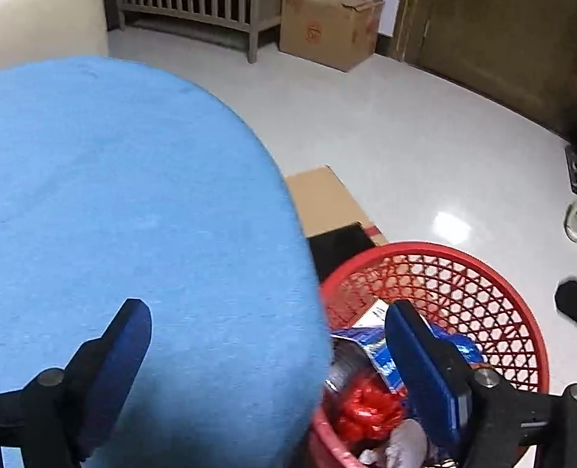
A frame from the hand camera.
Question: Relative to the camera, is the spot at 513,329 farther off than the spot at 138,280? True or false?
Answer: true

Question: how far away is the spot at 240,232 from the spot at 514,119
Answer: In the real scene, the spot at 514,119 and the spot at 240,232 are separated by 209.5 cm, point to point.

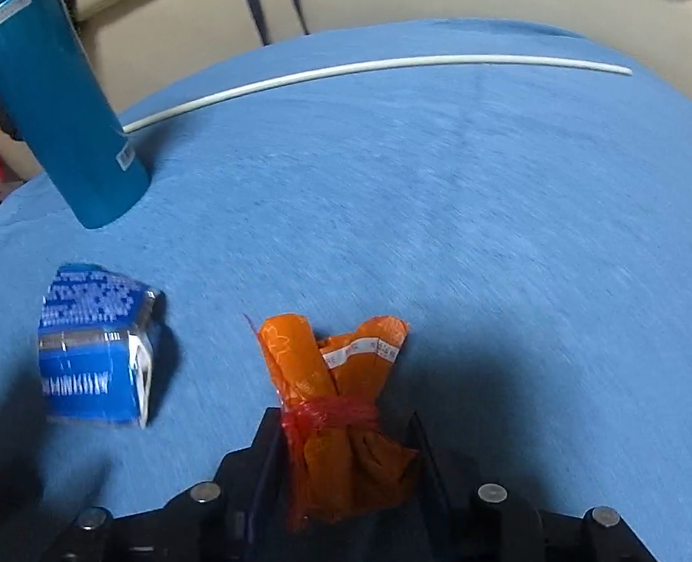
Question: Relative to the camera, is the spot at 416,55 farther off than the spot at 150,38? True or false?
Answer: false

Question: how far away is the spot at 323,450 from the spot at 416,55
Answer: In the real scene, the spot at 416,55 and the spot at 323,450 are separated by 35.3 cm, point to point.

